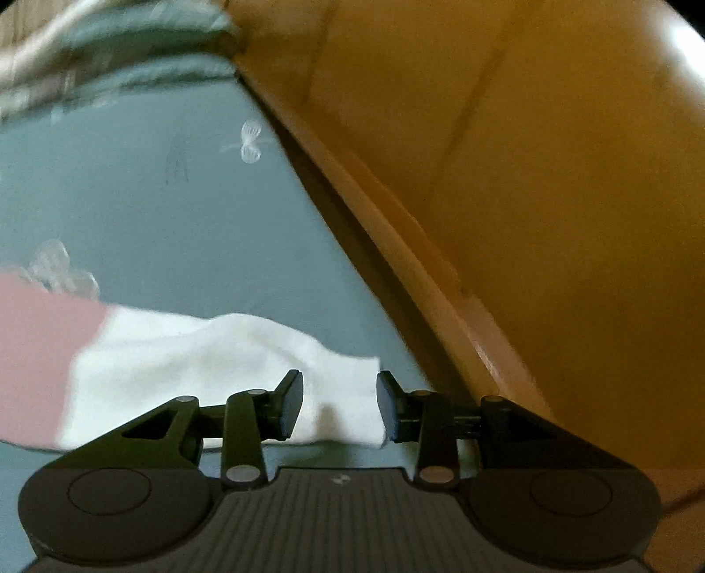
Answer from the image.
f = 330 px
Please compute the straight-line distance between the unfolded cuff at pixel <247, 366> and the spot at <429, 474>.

15.7 cm

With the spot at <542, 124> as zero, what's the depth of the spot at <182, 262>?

12.0 cm

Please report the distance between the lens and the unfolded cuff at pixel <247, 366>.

19.4 cm

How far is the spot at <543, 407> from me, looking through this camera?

14.2 cm

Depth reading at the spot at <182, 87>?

51.8 cm

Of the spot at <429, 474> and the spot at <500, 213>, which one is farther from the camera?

The spot at <500, 213>

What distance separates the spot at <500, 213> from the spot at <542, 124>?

5.5 cm

